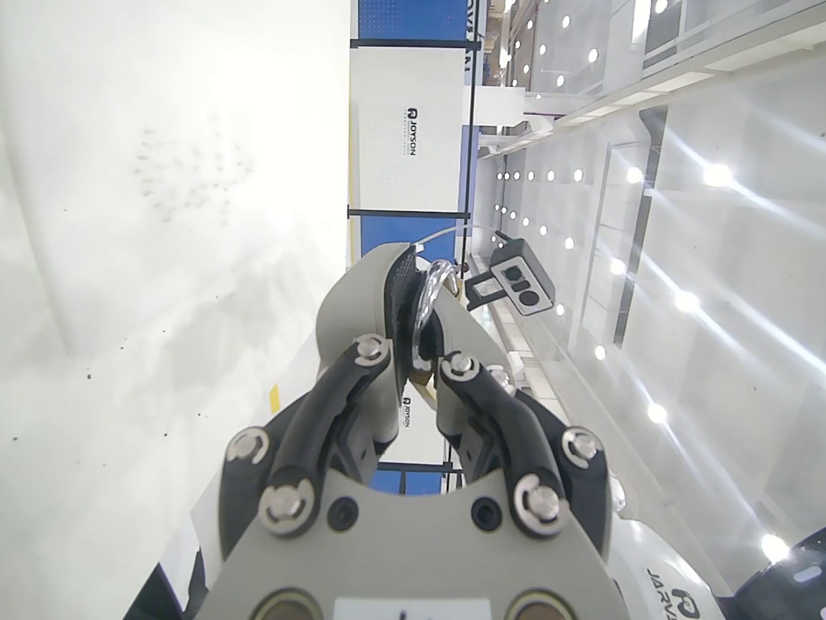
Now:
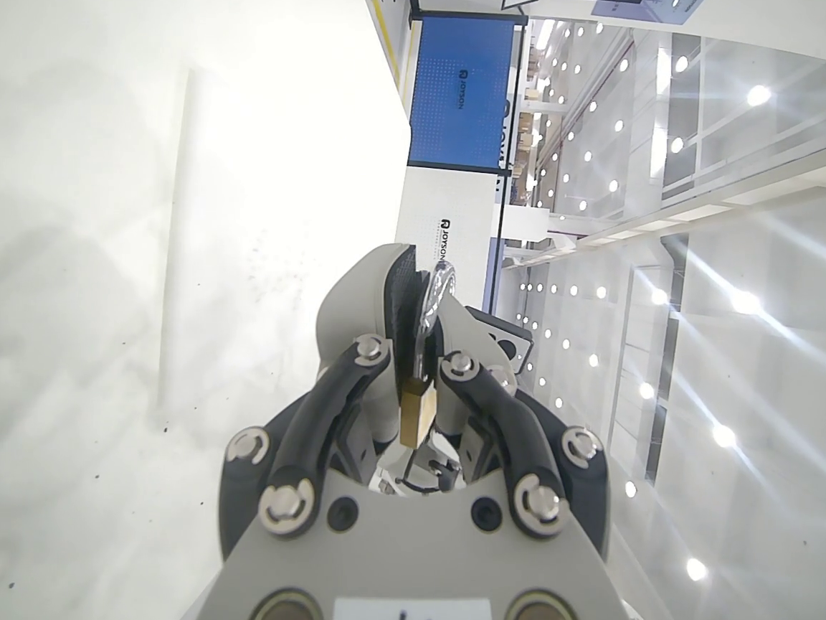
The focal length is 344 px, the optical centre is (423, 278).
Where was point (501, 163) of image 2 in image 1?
[469, 36]
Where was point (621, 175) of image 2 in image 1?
[601, 42]
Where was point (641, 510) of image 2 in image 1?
[609, 368]
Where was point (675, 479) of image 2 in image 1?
[640, 341]
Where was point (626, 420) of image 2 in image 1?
[598, 295]
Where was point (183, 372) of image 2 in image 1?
[86, 311]
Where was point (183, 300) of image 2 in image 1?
[53, 230]
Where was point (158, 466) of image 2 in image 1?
[92, 411]
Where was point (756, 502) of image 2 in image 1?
[712, 358]
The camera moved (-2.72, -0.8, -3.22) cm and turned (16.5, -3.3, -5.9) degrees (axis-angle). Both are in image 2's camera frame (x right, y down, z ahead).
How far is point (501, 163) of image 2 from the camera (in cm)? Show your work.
In image 1: (469, 36)
Lens distortion: small
With the camera's turn undone = (469, 36) rotated by (-16.5, 3.3, 5.9) degrees = (499, 166)
Disparity in y = 166 - 163 = 3 px, too small to triangulate
Depth by eye ~ 357.3 cm
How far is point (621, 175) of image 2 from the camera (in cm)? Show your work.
In image 1: (601, 42)
Lens distortion: too large to triangulate
Depth by eye ~ 522.7 cm
